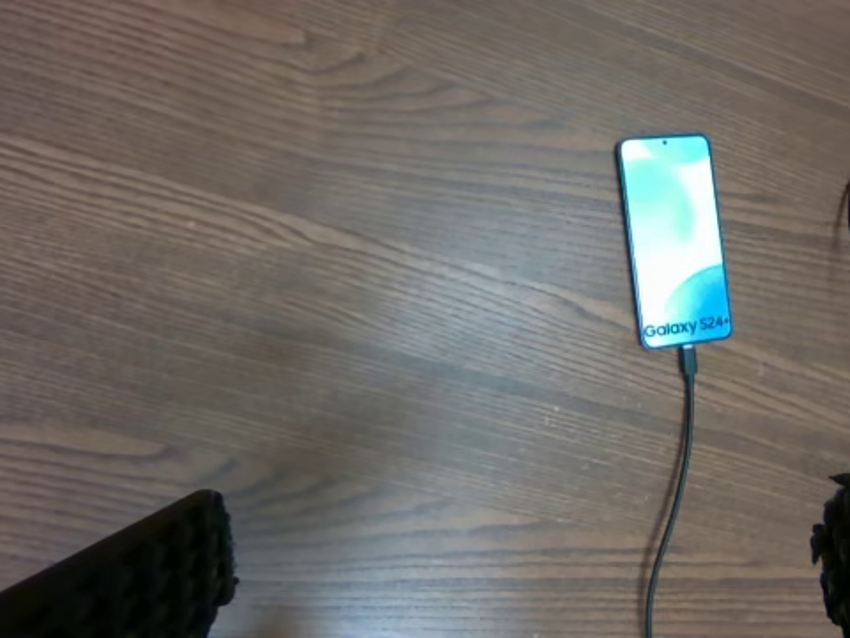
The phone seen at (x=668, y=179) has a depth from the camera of 42.9 centimeters.
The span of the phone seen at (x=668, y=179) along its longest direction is 15.7 centimeters.
